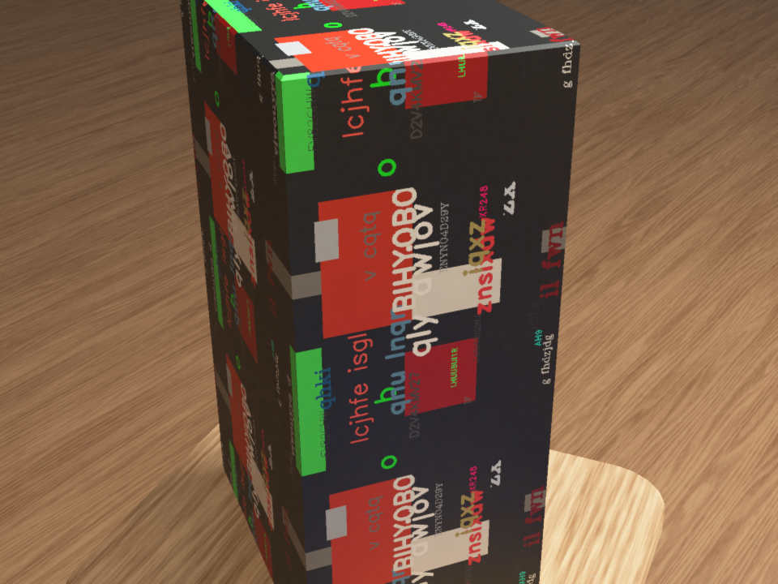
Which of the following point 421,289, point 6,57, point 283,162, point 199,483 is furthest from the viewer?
point 6,57

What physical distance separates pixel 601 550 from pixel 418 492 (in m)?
0.08

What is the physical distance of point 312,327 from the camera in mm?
241

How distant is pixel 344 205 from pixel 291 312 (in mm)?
26

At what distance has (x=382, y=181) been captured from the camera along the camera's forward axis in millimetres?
232

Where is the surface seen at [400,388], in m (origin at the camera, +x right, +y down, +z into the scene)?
(0.003, 0.022, 0.258)

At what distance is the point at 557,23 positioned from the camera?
1.72 metres

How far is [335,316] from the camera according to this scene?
0.24 metres

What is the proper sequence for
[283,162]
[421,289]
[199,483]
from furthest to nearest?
[199,483]
[421,289]
[283,162]

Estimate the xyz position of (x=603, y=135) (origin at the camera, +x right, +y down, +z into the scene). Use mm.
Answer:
(245, -179, 1280)

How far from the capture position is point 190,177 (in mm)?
1176

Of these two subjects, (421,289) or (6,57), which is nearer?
(421,289)

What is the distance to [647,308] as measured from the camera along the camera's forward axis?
3.019ft

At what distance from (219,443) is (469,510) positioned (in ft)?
0.40

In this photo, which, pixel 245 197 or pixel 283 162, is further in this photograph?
pixel 245 197

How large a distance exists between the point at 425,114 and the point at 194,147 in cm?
10.1

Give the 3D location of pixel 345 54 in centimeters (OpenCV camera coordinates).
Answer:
(-0.9, -4.8, 22.7)

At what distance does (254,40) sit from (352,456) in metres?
0.10

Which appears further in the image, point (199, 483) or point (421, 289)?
point (199, 483)

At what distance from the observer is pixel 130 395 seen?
0.81 m

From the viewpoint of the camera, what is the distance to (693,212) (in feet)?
3.57

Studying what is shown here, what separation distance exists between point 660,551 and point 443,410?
0.44m

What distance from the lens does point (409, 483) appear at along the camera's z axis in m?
0.27
